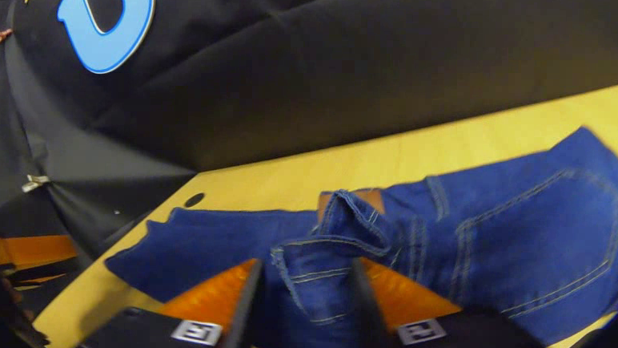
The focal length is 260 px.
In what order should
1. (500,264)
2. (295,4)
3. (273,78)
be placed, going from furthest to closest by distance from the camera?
(273,78) → (295,4) → (500,264)

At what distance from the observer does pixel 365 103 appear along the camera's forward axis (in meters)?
0.36

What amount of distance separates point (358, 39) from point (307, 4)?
8.5 cm

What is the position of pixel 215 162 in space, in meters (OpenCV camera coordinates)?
(-0.214, -0.027, 0.559)

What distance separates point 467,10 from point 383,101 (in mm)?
199

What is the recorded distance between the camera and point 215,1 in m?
0.27

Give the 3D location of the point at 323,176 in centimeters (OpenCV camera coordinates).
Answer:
(2.2, 0.4, 38.8)

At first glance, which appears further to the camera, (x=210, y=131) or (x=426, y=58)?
(x=210, y=131)

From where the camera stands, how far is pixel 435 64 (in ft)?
0.94

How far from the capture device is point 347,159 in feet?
1.31

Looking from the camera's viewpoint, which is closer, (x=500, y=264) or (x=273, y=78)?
(x=500, y=264)

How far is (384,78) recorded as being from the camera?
32.3 centimetres

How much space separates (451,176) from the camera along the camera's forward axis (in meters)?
0.23

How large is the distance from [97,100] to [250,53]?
495 millimetres

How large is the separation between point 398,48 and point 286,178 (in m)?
0.28

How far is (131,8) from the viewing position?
272 millimetres

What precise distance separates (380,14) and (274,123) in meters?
0.27

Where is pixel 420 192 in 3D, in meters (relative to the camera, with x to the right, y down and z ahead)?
(0.110, 0.023, 0.235)

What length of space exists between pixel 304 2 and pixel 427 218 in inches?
12.31

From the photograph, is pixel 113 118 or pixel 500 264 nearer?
pixel 500 264

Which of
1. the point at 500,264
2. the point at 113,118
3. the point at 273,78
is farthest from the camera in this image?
the point at 113,118

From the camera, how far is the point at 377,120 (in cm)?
38.5

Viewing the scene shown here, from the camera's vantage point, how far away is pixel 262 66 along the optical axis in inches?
13.70
